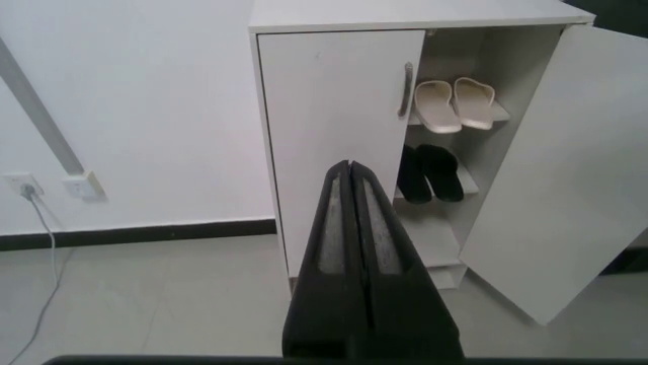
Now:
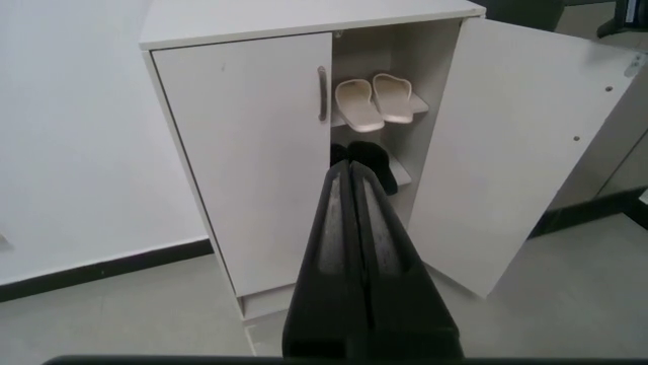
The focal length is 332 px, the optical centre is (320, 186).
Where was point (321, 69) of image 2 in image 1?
[408, 65]
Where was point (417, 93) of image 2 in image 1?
[499, 101]
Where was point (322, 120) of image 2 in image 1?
[401, 115]
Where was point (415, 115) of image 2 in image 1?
[495, 122]
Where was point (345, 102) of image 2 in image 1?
[423, 103]
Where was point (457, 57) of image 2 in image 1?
[552, 66]
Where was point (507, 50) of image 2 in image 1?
[614, 61]
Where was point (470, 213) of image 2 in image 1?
[540, 231]
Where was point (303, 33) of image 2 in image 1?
[398, 29]
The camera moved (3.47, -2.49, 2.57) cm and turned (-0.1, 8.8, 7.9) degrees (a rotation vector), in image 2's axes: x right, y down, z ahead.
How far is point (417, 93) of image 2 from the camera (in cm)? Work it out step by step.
Same point in image 1: (499, 101)
Lens distortion: small
Without the rotation = (499, 101) rotated by (0.1, -8.8, -7.9) degrees = (426, 87)
Parallax in x = 426 - 417 = 9 px, too small to triangulate
Estimated depth ≈ 84.3 cm
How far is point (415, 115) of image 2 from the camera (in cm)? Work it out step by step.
Same point in image 1: (495, 122)
Lens distortion: small
Without the rotation = (495, 122) rotated by (0.1, -8.8, -7.9) degrees = (425, 107)
Parallax in x = 425 - 415 = 10 px
Pixels from centre = 425 - 320 = 105 px
Depth = (focal length × move right - pixels from centre × move ahead) / parallax = (332 × 3.47 - 105 × 2.57) / 10 = (1152.04 - 269.85) / 10 = 882.19 / 10 = 88.2 cm
